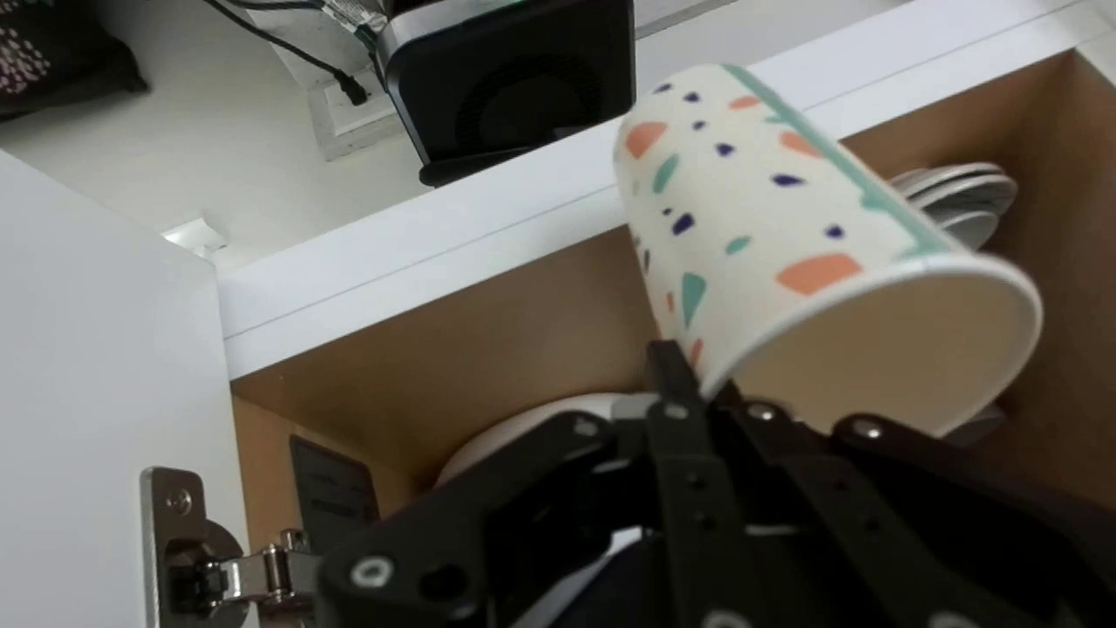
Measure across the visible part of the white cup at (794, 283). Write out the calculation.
Real size: about 13.0 cm
Edge pixels: (614, 153), (972, 413)
Size in pixels = sqrt((972 - 614)^2 + (413 - 153)^2) = 442 px
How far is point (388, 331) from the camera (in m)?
0.253
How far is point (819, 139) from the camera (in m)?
0.170
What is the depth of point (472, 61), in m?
0.411
